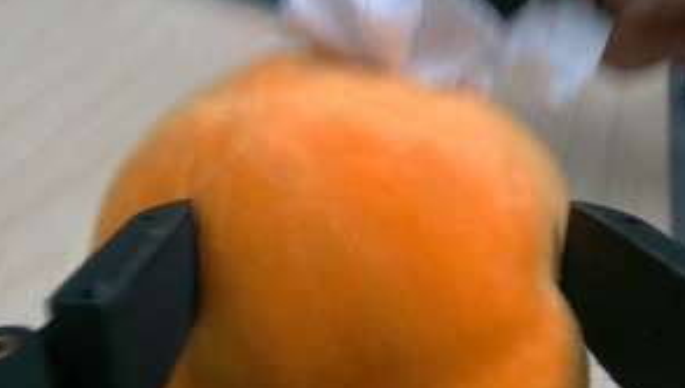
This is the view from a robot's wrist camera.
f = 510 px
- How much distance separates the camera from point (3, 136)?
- 24.1 cm
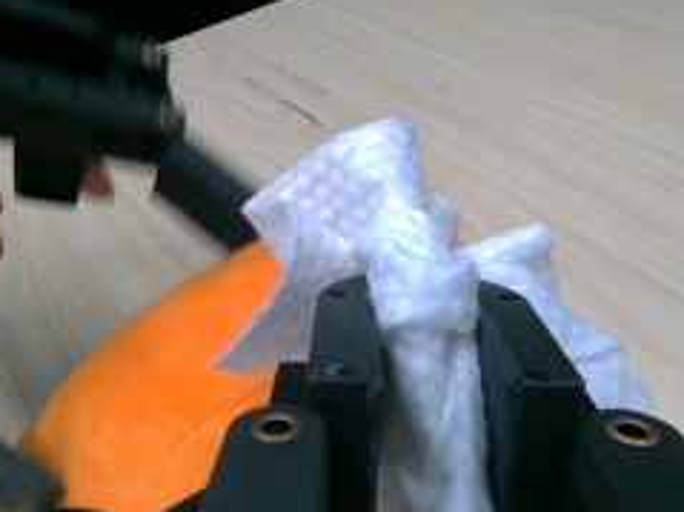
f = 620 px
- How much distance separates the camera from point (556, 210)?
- 29.8 cm
